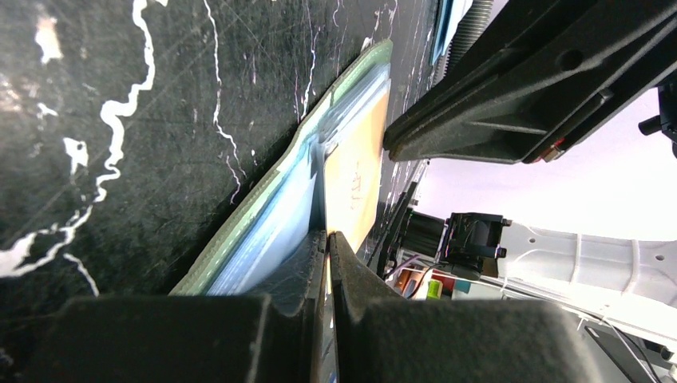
Who's closer to the camera, point <520, 34> or point <631, 177>?
=> Point <520, 34>.
How far back from the lens is point <484, 47>? Use cm. Roughly is fine.
=> 16 cm.
Point <230, 19> — depth? Use cm. Roughly is fine.
=> 7 cm.
How far back from the lens is point <282, 25>? Use cm. Roughly is fine.
=> 9 cm.
What is the distance between the camera and point <639, 159>? Use cm. Roughly is fine.
=> 61 cm.
